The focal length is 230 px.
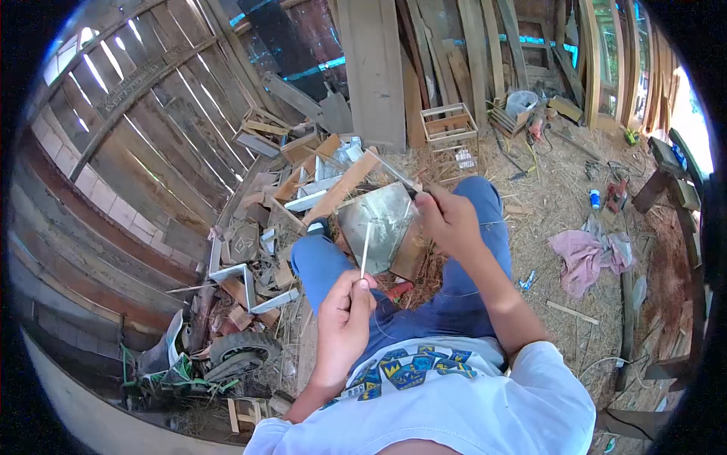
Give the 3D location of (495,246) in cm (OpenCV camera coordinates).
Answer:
(28.1, 3.4, 44.2)

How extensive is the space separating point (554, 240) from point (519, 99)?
0.738 m

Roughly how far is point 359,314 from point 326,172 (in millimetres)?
1224

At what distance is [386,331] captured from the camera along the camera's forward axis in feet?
1.573

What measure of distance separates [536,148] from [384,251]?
105.1 cm

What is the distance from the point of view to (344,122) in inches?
58.09

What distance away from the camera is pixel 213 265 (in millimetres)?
1161

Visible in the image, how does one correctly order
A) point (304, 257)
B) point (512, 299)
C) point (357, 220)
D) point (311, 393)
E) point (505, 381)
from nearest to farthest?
point (505, 381)
point (311, 393)
point (512, 299)
point (304, 257)
point (357, 220)

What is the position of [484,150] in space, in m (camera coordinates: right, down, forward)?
(0.650, -0.433, 1.087)

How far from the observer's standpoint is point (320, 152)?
1429mm

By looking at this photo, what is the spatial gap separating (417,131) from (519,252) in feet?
2.833

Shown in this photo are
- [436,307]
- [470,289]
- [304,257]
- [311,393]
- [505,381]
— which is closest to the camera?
[505,381]

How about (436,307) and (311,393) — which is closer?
(311,393)

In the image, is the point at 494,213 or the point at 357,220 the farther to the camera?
the point at 357,220

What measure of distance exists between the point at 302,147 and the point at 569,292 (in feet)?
5.482

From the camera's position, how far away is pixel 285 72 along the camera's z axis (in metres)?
1.371

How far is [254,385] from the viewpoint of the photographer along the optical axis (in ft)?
2.987

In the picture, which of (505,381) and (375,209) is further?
(375,209)

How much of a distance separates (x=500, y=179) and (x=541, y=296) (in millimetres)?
591

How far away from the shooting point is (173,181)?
1080 mm

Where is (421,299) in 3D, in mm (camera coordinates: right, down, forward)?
(241, 294, 947)

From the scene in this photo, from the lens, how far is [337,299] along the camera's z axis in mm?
274

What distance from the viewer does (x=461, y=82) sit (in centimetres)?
100.0
